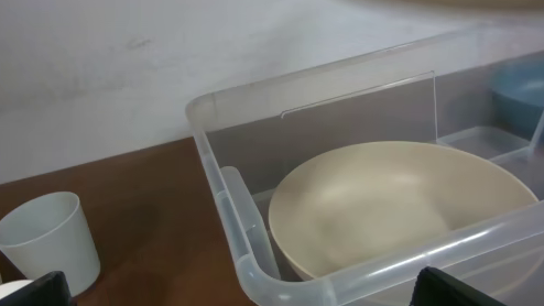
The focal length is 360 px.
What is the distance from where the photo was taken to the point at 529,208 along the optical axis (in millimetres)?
166

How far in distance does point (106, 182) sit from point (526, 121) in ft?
1.870

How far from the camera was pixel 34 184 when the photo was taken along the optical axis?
54.1 centimetres

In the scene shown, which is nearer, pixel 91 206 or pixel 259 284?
pixel 259 284

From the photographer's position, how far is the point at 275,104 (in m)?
0.376

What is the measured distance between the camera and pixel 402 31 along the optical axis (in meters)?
0.629

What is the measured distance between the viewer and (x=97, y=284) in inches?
13.24

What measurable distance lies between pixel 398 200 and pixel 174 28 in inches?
15.76

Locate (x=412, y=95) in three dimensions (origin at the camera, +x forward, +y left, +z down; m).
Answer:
(0.420, -0.159, -0.066)

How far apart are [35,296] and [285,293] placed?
0.313 ft

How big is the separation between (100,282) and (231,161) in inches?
7.07

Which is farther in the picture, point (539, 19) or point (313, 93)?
point (539, 19)

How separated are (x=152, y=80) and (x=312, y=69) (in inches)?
11.63

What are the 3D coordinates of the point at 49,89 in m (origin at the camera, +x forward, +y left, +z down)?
(0.522, 0.340, -0.097)

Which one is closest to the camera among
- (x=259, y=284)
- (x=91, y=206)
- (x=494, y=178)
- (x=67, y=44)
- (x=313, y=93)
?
(x=259, y=284)

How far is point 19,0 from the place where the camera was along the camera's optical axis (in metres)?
0.468

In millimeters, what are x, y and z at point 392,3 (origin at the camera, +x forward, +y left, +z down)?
(604, -196, -244)

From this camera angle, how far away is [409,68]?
40.4 cm

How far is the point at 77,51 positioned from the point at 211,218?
0.332 meters

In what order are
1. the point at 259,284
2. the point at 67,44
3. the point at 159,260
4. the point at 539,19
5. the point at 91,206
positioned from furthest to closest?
the point at 539,19, the point at 67,44, the point at 91,206, the point at 159,260, the point at 259,284

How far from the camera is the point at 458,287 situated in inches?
3.21

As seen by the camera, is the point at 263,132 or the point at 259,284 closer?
the point at 259,284

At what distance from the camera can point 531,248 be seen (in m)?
0.189
